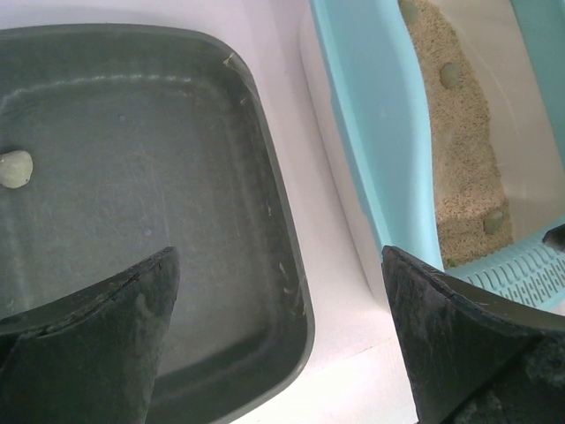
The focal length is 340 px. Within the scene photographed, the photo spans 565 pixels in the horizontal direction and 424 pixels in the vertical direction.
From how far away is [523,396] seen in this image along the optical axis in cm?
6.5

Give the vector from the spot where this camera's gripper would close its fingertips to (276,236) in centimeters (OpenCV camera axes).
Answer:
(-0.6, 0.6, 20.5)

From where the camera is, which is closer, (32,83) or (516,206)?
(32,83)

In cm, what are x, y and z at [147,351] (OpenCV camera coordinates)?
(-4.6, 4.6, 11.4)

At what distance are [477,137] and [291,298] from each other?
1.276 feet

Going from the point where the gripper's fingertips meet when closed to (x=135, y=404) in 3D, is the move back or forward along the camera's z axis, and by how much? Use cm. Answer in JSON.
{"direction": "back", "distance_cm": 4.5}

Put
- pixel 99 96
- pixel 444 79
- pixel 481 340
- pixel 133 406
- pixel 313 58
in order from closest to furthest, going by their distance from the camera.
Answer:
pixel 481 340
pixel 133 406
pixel 99 96
pixel 313 58
pixel 444 79

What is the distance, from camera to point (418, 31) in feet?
1.648

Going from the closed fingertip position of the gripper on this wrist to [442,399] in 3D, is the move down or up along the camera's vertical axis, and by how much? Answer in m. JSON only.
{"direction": "down", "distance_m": 0.034}

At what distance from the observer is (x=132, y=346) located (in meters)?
0.103

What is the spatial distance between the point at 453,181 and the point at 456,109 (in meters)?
0.112

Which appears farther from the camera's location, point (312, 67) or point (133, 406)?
point (312, 67)

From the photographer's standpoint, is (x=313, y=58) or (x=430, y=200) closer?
(x=430, y=200)

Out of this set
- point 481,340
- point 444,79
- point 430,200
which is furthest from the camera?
point 444,79

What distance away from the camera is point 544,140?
1.537 feet

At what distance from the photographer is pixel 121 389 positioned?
0.316ft

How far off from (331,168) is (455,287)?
332 mm

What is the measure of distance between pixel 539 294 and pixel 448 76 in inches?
12.80

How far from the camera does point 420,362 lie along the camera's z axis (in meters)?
0.110

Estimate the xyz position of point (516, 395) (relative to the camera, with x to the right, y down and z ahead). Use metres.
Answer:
(0.046, 0.036, 0.067)

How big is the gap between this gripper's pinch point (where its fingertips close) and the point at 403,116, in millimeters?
207

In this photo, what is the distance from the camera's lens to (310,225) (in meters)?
0.409

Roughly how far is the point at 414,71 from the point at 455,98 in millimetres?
279

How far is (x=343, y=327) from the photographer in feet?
1.336

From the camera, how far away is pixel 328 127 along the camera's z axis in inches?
15.15

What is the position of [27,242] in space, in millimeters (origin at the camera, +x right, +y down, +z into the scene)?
(-229, 27, 302)

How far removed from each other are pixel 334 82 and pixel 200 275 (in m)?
0.236
